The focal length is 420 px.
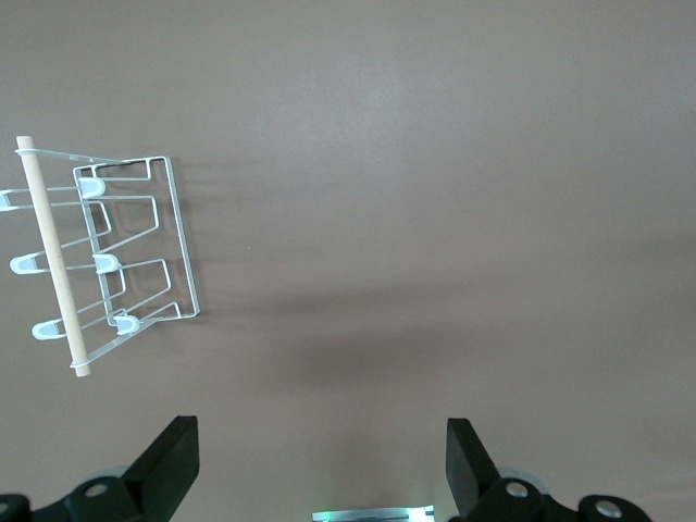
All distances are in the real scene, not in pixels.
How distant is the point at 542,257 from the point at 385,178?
0.806 feet

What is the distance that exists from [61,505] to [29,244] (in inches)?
24.87

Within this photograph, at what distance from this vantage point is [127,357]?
2.066ft

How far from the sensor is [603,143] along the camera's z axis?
0.558 m

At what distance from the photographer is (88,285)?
0.607 m

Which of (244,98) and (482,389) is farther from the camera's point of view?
(482,389)

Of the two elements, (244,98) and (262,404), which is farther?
(262,404)

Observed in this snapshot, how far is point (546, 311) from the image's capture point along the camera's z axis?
23.74 inches

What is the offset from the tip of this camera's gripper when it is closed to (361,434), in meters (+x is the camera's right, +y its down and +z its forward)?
(0.026, 0.197, 0.481)

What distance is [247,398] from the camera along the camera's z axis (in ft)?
2.095

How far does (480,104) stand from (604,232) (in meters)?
0.246

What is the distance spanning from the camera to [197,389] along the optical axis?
638 mm

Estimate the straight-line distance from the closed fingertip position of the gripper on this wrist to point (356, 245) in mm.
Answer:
437

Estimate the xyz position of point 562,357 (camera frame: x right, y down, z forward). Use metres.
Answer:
(0.310, 0.134, 0.615)

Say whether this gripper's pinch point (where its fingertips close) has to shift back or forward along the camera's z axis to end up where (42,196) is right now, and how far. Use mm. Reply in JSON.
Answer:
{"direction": "forward", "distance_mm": 252}

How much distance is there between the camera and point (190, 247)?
0.598m

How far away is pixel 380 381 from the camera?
628 mm

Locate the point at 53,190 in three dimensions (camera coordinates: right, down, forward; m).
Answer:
(-0.416, -0.105, 0.583)

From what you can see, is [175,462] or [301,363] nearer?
[175,462]

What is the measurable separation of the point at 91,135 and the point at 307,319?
389 mm

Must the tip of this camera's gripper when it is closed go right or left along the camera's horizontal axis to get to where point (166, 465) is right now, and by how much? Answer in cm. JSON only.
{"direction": "left", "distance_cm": 4.4}

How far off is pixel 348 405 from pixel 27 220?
533mm

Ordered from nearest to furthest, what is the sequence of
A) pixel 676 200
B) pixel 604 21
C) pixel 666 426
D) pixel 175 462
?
pixel 175 462, pixel 604 21, pixel 676 200, pixel 666 426

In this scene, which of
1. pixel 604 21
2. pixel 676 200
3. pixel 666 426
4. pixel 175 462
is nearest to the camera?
pixel 175 462

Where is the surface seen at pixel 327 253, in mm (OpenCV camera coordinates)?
(-33, -17, 595)

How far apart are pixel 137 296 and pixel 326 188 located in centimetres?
31.8

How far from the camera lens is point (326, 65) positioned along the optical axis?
1.798 feet
